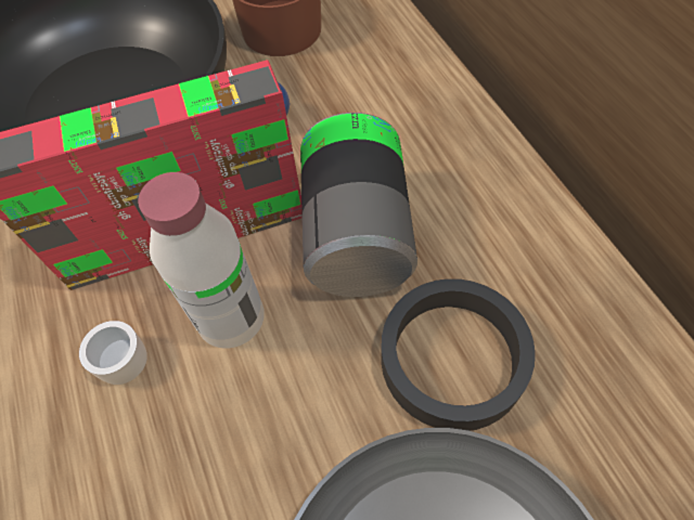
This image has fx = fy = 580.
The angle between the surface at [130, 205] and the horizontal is 90 deg.
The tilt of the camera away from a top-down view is 31 deg.
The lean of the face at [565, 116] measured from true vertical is 0 deg.
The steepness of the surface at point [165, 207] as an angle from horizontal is 0 deg.
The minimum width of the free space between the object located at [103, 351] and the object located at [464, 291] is 0.156m.
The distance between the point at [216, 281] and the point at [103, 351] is 0.126m.
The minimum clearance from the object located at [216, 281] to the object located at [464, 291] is 0.084m.
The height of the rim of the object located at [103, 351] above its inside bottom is 0.020m.
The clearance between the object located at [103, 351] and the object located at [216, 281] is 0.035m.
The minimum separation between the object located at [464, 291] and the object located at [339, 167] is 0.008m.
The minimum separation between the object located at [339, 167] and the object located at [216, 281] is 0.033m.
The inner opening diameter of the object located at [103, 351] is 0.028m.
